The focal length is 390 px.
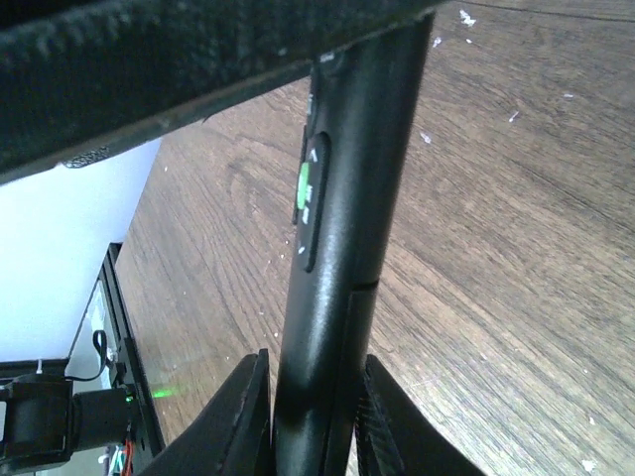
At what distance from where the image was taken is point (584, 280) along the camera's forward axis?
161 millimetres

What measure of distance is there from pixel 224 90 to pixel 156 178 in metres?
0.552

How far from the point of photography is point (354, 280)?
6.0cm

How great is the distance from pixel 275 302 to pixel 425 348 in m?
0.135

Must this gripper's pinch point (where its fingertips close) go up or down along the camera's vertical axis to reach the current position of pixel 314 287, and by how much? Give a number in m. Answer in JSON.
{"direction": "up", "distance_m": 0.027}

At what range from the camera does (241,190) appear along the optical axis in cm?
37.2

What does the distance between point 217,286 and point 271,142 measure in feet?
0.482

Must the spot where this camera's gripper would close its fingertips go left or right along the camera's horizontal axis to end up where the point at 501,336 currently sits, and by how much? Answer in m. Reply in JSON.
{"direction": "right", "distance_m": 0.086}

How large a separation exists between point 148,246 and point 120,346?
5.64 inches

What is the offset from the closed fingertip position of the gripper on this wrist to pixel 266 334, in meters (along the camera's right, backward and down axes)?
(-0.041, -0.216, 0.043)

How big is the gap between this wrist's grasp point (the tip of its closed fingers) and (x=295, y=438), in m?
0.026

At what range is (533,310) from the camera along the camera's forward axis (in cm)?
17.3

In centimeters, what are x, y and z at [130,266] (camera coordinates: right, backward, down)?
(-27.4, -57.1, 4.2)

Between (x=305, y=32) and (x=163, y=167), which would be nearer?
(x=305, y=32)

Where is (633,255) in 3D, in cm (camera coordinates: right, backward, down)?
(12.5, -15.1, 0.7)

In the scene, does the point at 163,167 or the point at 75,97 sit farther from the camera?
the point at 163,167

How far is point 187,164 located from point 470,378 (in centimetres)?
40.2

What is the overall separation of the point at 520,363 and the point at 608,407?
0.111 feet

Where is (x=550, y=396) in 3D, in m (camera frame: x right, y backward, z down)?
(0.100, -0.164, 0.068)

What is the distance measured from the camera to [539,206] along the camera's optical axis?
17.8 centimetres

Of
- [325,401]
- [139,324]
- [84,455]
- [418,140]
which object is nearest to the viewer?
[325,401]

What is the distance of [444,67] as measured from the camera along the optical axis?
22.7 centimetres

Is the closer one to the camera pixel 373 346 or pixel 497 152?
pixel 497 152

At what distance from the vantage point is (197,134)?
465mm

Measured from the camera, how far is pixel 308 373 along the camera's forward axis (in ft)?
0.215

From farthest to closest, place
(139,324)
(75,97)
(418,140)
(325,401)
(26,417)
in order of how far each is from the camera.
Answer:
(139,324)
(26,417)
(418,140)
(325,401)
(75,97)

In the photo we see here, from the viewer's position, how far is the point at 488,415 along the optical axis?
0.592 feet
